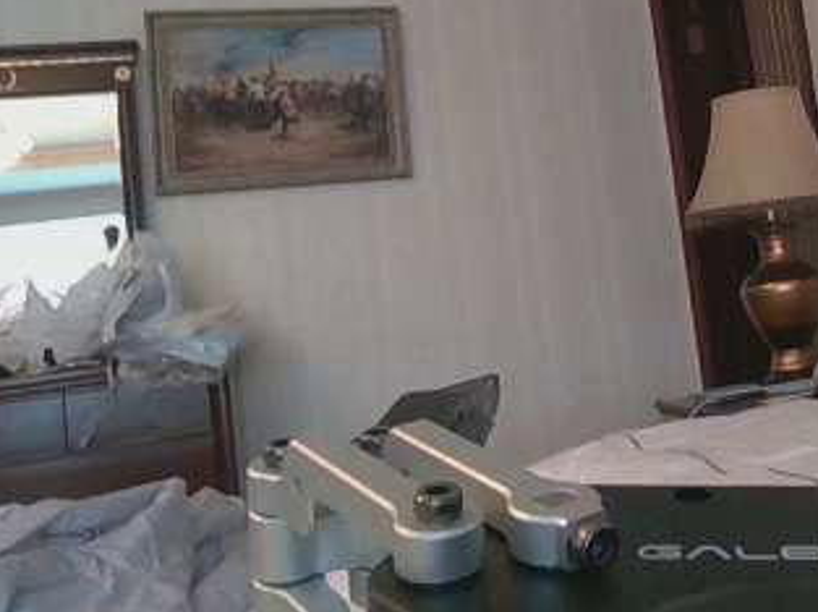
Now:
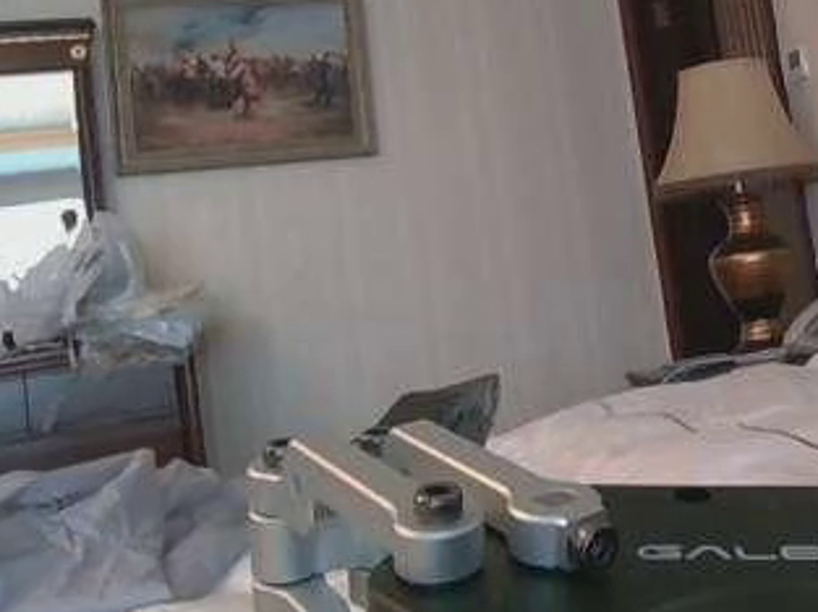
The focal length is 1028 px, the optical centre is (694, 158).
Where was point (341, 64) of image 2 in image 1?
[377, 86]
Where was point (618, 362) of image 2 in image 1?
[647, 390]
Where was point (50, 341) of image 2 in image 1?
[90, 358]
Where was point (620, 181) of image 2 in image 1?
[653, 208]
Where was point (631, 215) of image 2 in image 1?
[663, 242]
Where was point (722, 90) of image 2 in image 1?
[755, 117]
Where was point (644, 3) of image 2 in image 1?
[678, 29]
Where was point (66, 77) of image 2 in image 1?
[110, 97]
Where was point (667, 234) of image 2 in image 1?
[699, 261]
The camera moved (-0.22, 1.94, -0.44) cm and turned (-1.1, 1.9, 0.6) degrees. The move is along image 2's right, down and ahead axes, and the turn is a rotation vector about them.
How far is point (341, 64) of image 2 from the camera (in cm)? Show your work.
Same point in image 1: (377, 86)
Lens distortion: small
Without the rotation = (377, 86) rotated by (1.1, -1.9, -0.6) degrees = (338, 69)
Parallax in y = 69 - 64 = 5 px, too small to triangulate
Depth by eye ~ 353.9 cm
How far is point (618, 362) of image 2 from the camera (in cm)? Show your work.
Same point in image 1: (647, 390)
Lens distortion: small
Without the rotation = (647, 390) rotated by (1.1, -1.9, -0.6) degrees = (615, 370)
Parallax in y = 370 - 362 = 8 px, too small to triangulate
Depth by eye ~ 374.3 cm
